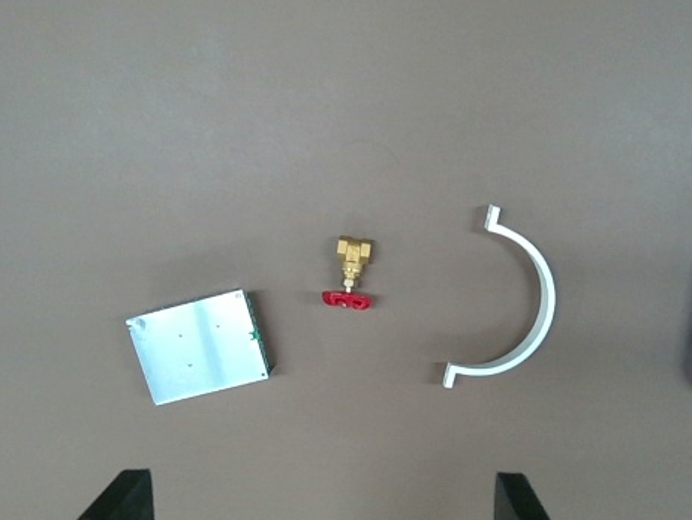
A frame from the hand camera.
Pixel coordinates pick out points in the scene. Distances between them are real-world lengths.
How much is the distance from the point at [107, 36] to the point at [554, 140]?
approximately 47.4 centimeters
What's the camera depth reading for the point at [107, 36]?
approximately 61.0 centimeters
Find the distance between the point at [303, 89] and the camera.
approximately 60.7 centimeters
Could you tell me how far apart the point at [376, 255] and the point at [289, 240] really are?
approximately 9.5 centimeters
Depth to the point at [376, 255], please.
approximately 62.4 centimeters
what is distance between the point at [507, 439] and the point at [303, 89]
approximately 44.2 centimeters
